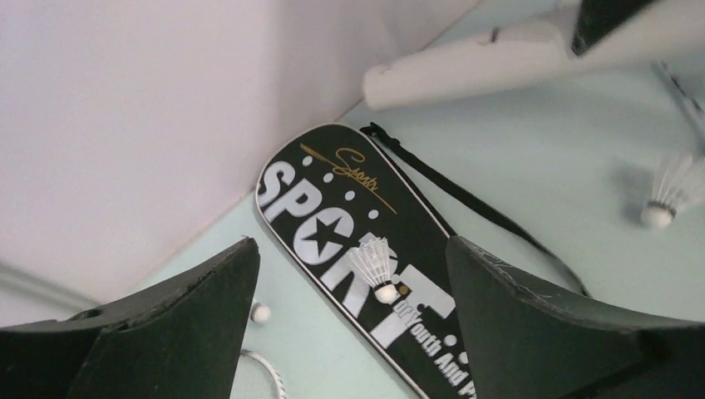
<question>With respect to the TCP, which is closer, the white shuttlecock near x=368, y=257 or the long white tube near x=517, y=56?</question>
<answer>The long white tube</answer>
